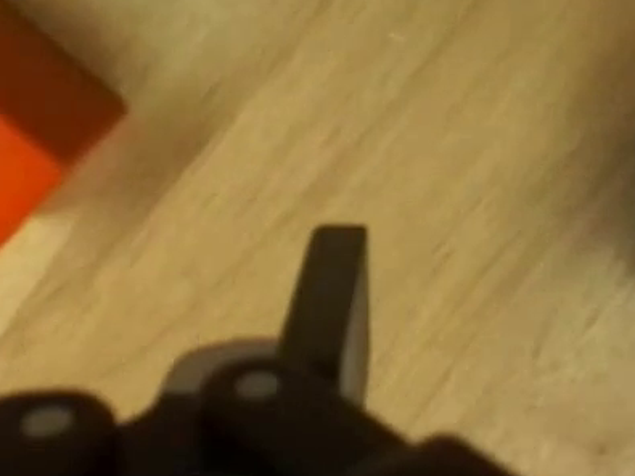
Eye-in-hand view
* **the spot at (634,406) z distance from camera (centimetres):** 21.3
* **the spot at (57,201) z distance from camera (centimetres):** 21.3
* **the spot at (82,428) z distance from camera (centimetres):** 11.2
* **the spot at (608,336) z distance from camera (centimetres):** 20.8
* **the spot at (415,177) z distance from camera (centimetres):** 20.2
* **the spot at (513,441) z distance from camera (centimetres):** 21.8
